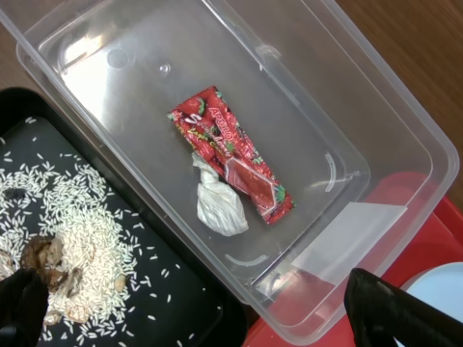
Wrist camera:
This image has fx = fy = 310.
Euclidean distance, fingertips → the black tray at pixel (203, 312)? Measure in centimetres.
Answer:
20.2 centimetres.
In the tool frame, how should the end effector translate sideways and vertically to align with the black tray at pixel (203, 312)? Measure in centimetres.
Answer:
Right by 0.6 centimetres and down by 16.0 centimetres.
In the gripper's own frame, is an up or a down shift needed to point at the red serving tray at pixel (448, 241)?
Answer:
Down.
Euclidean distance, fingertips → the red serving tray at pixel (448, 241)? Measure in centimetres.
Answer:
35.8 centimetres.
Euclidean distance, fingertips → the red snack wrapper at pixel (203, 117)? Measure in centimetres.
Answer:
20.4 centimetres.
